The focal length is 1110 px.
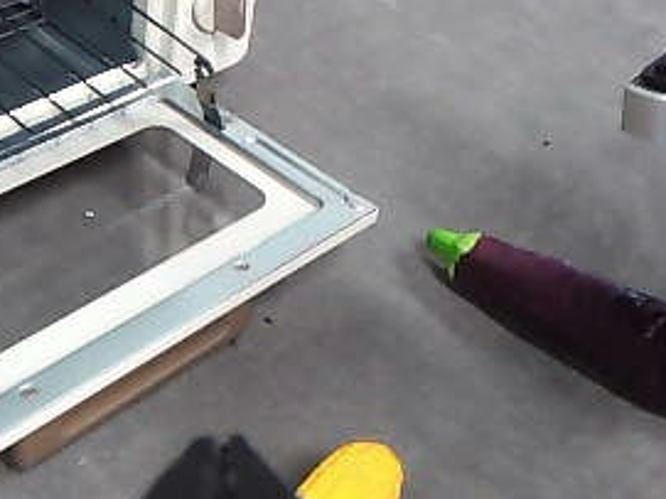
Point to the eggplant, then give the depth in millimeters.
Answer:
(593, 330), 549 millimeters

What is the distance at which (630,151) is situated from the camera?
71.6 centimetres

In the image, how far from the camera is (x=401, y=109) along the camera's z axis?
2.330ft

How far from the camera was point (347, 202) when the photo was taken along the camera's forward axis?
0.555 meters

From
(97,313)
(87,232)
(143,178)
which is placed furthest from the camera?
(143,178)

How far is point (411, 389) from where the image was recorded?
536mm

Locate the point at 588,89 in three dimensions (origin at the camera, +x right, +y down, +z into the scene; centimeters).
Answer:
(16.7, -10.6, 76.0)

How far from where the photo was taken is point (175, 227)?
1.942 feet

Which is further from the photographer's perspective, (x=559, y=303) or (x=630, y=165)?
(x=630, y=165)

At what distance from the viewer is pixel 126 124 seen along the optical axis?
1.924ft

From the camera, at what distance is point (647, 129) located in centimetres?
44.3

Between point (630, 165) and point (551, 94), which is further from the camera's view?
point (551, 94)

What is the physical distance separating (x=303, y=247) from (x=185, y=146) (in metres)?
0.152

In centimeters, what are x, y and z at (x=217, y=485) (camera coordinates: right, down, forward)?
(-1.2, 2.4, 11.4)

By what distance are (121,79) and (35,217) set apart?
0.296ft

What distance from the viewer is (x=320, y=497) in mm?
433

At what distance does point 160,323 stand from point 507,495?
170mm

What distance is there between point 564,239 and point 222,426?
0.243 m
